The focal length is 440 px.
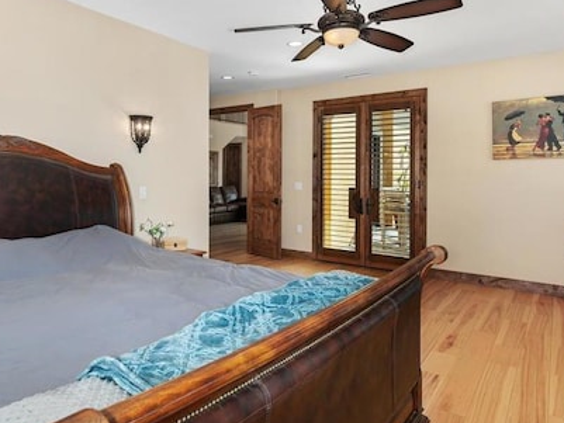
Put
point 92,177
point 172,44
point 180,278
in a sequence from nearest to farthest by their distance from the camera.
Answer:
point 180,278
point 92,177
point 172,44

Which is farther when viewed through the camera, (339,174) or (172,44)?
(339,174)

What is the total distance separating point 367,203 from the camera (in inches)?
241

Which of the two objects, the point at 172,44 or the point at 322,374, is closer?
the point at 322,374

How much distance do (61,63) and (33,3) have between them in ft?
1.47

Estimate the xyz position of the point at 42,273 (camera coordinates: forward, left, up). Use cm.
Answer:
(238, 136, -35)

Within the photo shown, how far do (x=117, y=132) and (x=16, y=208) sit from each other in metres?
1.14

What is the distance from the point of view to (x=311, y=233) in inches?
261

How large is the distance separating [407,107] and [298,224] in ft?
7.36

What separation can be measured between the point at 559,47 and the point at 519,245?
2.10 metres

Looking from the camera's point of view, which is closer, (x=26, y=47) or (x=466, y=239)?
(x=26, y=47)

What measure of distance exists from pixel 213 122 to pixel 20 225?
8.84 metres

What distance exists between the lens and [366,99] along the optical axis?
601 centimetres

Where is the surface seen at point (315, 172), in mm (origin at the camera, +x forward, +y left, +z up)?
(6487, -463, 586)

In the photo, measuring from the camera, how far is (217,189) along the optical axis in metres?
10.8

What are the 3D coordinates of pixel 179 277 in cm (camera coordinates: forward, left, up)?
(245, 58, -37)

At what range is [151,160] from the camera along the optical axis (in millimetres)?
3889

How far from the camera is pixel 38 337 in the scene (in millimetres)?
1516

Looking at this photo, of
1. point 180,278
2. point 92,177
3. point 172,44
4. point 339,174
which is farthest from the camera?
point 339,174

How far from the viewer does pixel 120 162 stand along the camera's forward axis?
359 centimetres

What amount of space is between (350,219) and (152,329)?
487 centimetres

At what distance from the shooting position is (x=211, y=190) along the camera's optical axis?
10.5 meters

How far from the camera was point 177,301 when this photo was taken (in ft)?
6.64
